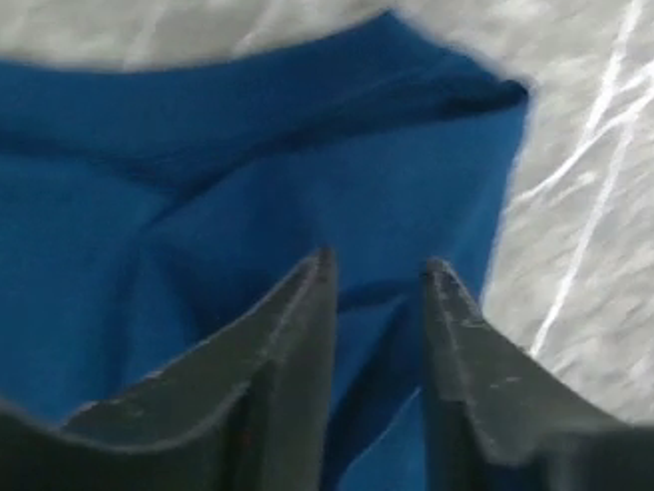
real distance point x=415, y=218 to point x=168, y=110 (inches): 3.0
Euclidean point x=222, y=314–point x=254, y=324 (inches): 4.5
estimated depth of point x=72, y=308 (inches): 8.2
closer to viewer point x=286, y=248 vs point x=270, y=380: point x=270, y=380
distance camera to point x=168, y=110 (inches): 8.0
closest to lens, point x=254, y=324 or point x=222, y=314: point x=254, y=324
depth of point x=415, y=218 (inches): 8.9
